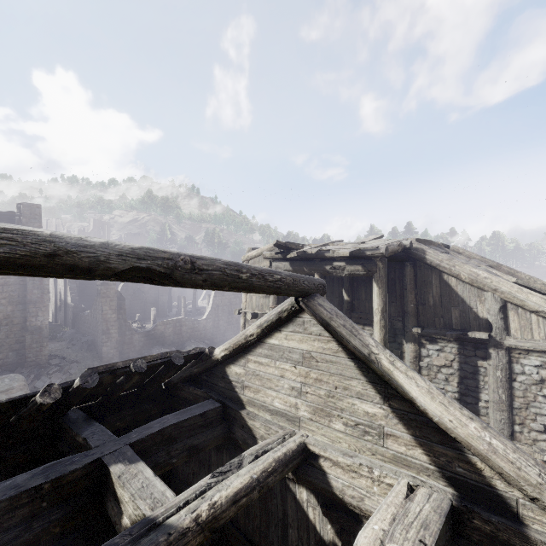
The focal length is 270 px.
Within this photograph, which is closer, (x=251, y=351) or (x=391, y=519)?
(x=391, y=519)

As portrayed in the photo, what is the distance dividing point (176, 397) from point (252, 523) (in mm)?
3344

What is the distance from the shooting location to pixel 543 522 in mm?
2990

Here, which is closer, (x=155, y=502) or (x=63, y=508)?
(x=155, y=502)

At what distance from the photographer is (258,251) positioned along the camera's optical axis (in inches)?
493

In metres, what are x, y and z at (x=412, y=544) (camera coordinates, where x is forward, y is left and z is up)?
(2.74, -1.40, -2.73)

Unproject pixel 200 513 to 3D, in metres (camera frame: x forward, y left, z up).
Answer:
(3.22, 0.85, -2.83)

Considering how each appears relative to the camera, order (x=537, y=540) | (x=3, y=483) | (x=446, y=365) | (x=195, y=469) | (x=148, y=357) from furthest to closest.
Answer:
(x=446, y=365)
(x=195, y=469)
(x=148, y=357)
(x=3, y=483)
(x=537, y=540)

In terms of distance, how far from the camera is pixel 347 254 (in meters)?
8.04

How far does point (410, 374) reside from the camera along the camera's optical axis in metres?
3.93

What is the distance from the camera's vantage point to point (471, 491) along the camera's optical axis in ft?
11.2

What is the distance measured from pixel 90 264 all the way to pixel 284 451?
3.96 meters

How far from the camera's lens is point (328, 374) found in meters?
4.79

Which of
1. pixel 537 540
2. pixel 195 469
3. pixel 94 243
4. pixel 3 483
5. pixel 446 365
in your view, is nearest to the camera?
pixel 94 243

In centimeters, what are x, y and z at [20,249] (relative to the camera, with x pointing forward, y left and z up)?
(226, 209, 19)

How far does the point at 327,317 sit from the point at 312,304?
1.23 ft

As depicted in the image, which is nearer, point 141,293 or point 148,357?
point 148,357

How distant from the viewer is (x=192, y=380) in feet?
23.7

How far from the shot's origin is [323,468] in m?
4.54

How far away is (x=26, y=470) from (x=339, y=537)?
20.0 ft

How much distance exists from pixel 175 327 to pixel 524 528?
29.3 meters

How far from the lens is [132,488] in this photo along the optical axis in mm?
3594

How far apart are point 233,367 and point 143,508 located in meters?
3.14
